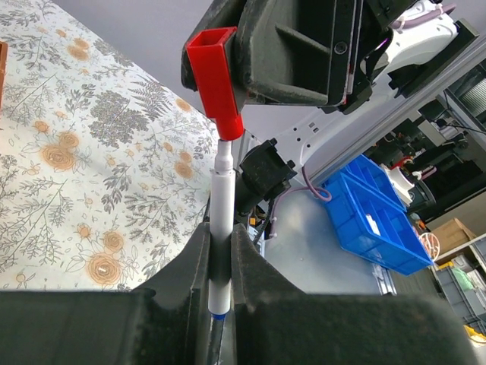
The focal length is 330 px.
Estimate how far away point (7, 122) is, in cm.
42.9
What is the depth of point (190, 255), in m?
0.099
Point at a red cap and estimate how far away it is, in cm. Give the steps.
Position in the image: (214, 76)
Endpoints: (210, 29), (218, 131)
Span in pixels = √((218 − 210)² + (131 − 29)²) = 102 px
True span ≈ 3.1 cm
Distance from the camera = focal length × true span ÷ span in pixels = 330 × 3.1 ÷ 102 = 10.0 cm
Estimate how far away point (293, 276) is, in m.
0.619
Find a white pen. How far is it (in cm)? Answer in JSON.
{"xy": [222, 198], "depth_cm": 11.8}
